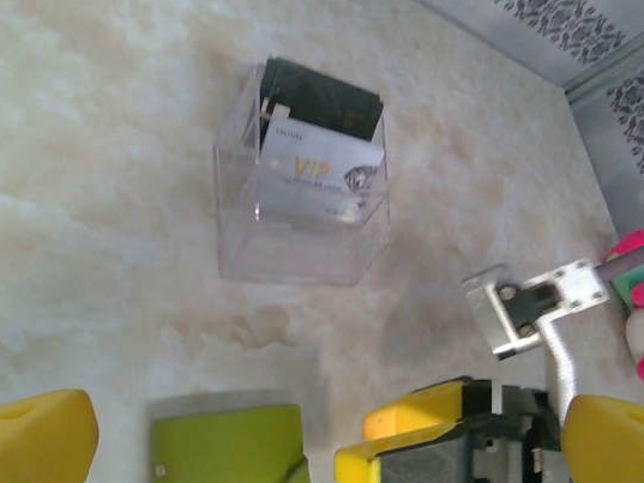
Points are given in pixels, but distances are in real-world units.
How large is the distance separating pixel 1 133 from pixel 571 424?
11.11 inches

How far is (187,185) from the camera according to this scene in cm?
29.9

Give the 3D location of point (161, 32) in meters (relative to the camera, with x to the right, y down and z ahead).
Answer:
(-0.114, -0.148, 0.334)

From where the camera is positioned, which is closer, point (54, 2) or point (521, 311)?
point (521, 311)

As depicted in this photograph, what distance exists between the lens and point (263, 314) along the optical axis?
0.294 metres

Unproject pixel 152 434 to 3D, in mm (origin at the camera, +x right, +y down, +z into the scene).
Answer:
(-83, 95, 231)

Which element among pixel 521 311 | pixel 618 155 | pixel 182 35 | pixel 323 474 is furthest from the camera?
pixel 618 155

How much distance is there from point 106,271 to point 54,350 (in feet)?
0.154

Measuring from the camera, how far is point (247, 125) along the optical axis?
0.931ft

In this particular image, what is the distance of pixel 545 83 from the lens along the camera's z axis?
747 millimetres

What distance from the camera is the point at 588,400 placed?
0.282 ft

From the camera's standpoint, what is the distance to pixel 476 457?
18.6cm

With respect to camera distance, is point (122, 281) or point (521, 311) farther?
point (122, 281)

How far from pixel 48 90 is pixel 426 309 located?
302 mm

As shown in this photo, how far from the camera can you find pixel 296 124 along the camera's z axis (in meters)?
0.287

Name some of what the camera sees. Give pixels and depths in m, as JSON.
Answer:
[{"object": "holder", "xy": [226, 470], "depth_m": 0.228}, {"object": "white VIP card", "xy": [317, 169], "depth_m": 0.307}, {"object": "black card", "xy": [320, 97], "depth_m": 0.304}]

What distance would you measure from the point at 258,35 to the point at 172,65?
0.096 metres

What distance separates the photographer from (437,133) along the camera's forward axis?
496mm
